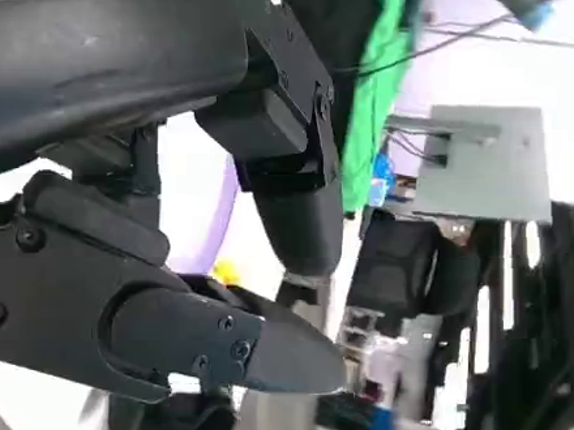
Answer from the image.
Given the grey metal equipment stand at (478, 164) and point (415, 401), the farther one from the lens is point (415, 401).
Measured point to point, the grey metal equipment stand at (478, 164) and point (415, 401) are 461 centimetres apart.
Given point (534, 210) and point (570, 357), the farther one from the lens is point (570, 357).
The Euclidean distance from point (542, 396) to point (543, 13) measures 415 centimetres.
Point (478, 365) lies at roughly 553 centimetres from the camera.
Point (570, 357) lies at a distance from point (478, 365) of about 143 centimetres.
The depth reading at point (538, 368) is 479 centimetres.
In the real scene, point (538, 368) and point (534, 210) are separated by 403 centimetres, point to point.
